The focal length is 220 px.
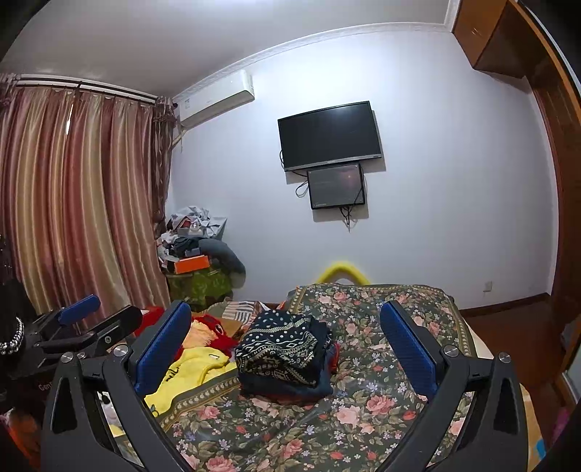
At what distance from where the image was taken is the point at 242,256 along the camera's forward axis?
1.966m

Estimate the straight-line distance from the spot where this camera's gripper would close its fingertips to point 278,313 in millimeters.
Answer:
508

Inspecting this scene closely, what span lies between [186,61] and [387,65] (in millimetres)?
1751

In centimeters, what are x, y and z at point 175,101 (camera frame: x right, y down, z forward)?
(-123.7, -158.8, 199.5)

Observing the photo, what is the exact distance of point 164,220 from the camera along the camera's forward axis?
2.061m

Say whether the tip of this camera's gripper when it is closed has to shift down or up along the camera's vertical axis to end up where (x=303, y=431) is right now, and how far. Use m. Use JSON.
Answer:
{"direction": "down", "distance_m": 0.340}

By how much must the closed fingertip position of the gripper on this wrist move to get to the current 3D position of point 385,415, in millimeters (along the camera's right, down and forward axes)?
(207, 326, 190)

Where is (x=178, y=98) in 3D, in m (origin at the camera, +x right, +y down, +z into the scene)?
(-1.206, -1.613, 1.978)

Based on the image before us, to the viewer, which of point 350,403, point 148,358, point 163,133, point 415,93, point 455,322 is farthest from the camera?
point 163,133

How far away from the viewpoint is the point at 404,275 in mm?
1470

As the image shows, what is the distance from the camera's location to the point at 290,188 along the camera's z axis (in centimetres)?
169.6

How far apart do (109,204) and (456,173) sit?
106.40 inches

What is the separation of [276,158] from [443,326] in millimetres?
1580

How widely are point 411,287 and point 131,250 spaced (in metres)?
1.973

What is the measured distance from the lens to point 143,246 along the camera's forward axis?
5.469ft

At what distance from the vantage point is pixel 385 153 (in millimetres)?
1375

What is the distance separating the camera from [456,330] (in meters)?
0.548

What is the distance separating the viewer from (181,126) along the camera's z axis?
2.006 meters

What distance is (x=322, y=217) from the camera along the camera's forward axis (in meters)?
1.638

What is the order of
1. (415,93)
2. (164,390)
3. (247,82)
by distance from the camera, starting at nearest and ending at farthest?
1. (164,390)
2. (415,93)
3. (247,82)

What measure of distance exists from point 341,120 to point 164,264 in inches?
69.89

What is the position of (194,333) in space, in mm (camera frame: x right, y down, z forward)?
(-332, 344, 733)

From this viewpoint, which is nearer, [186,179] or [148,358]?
[148,358]

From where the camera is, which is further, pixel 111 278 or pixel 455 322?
pixel 111 278

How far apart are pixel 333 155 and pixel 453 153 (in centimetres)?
91.3

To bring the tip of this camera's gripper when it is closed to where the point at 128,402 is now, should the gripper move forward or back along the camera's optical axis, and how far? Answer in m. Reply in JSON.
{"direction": "back", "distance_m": 0.086}

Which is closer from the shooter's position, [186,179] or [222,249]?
[222,249]
